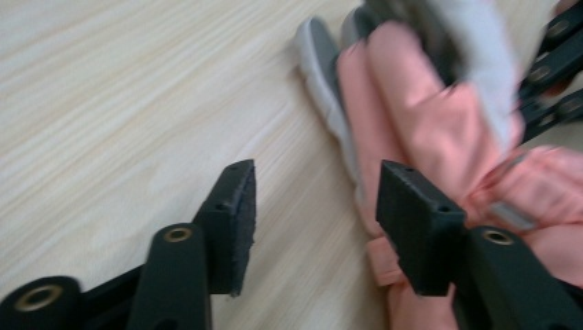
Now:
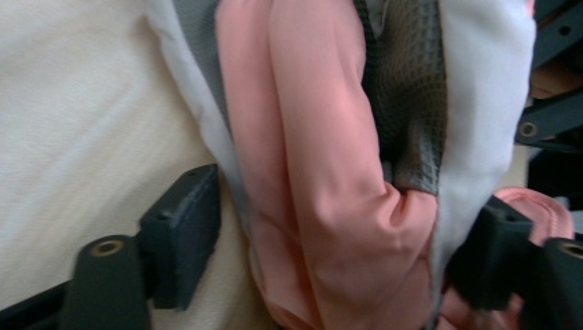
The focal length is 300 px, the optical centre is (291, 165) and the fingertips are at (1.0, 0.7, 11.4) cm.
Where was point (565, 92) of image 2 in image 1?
out of view
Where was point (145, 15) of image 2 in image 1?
[298, 65]
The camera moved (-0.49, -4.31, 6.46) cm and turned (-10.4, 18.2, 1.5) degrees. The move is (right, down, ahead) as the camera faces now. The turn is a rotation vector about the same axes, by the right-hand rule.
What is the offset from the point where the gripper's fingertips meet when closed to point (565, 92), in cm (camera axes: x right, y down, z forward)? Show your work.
Same point in image 1: out of view, so can't triangulate
Depth by eye: about 14.3 cm
Right of the camera = (x - centre x) * depth / focal length = (565 - 291) * 14.3 / 300 = 13.1 cm
Down from the camera = (y - centre y) * depth / focal length = (92 - 165) * 14.3 / 300 = -3.5 cm
From the fingertips = (right, down, depth) - fingertips = (13.1, -3.5, 14.3) - (1.0, 0.7, 11.4) = (12.1, -4.2, 2.9) cm
Between the fingers? no
